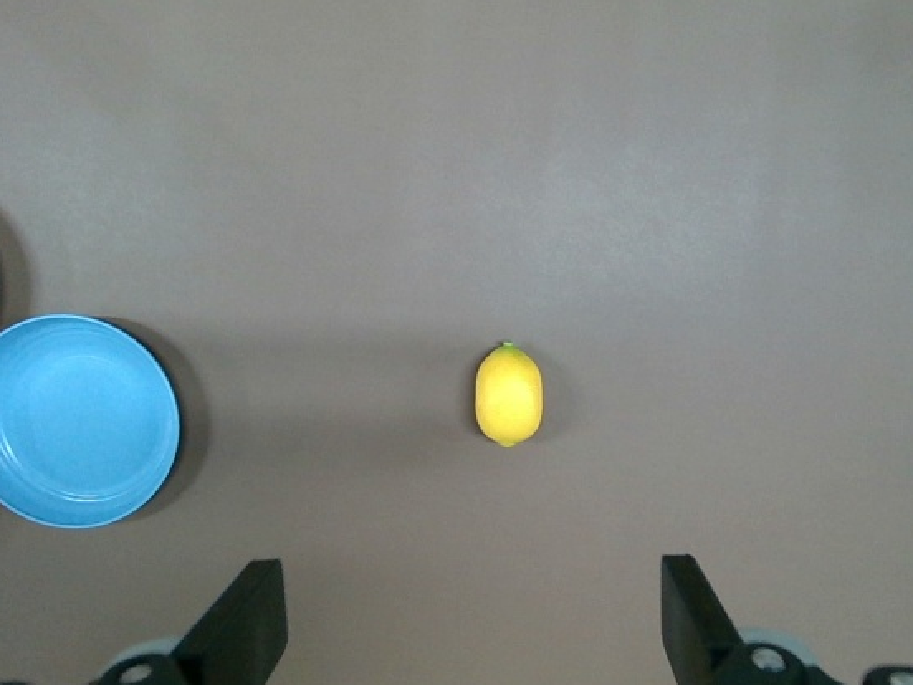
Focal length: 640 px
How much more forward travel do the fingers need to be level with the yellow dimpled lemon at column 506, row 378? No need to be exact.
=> 0.39 m
